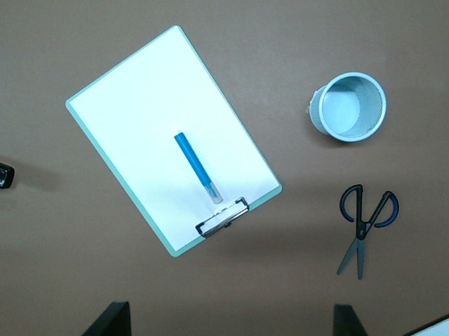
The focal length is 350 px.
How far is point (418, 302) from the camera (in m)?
0.602
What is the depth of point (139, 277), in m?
0.598
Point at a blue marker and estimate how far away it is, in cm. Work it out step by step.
Pixel: (195, 166)
Opposite edges: (178, 134), (219, 203)
Size in pixels = sqrt((219 - 178)**2 + (203 - 134)**2) = 80 px
Actual size ~ 12.9 cm
Distance = focal length * actual size / size in pixels = 350 * 12.9 / 80 = 56.4 cm
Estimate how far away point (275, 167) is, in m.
0.567
